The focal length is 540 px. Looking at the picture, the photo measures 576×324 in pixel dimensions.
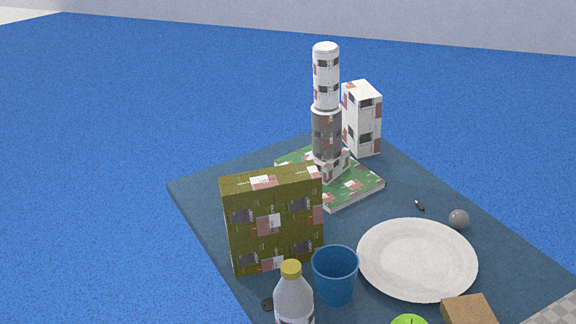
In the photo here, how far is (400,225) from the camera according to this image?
42.98 inches

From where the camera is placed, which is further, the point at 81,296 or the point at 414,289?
the point at 81,296

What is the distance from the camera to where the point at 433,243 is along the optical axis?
1.058m

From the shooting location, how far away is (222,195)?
2.976 feet

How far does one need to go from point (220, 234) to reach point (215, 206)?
95 millimetres

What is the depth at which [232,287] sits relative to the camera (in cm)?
101.0

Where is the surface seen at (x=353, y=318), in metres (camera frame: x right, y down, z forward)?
(0.112, 0.266, 0.927)

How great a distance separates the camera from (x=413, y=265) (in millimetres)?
1013

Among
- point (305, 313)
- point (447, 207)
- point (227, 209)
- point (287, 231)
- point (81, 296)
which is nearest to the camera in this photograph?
point (305, 313)

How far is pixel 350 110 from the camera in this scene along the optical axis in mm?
1279

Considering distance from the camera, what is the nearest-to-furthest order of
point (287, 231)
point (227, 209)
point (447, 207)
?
point (227, 209) → point (287, 231) → point (447, 207)

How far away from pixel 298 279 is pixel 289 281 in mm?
14

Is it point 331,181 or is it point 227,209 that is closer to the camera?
point 227,209

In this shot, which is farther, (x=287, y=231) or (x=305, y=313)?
(x=287, y=231)

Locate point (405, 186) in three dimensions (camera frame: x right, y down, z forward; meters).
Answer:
(0.262, 0.055, 1.215)

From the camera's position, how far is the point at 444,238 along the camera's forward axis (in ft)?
3.470

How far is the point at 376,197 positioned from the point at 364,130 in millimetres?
171

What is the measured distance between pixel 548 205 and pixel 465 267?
1701mm

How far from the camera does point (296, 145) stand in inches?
54.22

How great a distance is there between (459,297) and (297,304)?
0.306 m

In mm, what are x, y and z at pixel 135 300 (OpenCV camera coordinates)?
(-600, 545, 2142)

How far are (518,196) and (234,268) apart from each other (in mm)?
1917

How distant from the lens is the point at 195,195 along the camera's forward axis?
1.234 metres
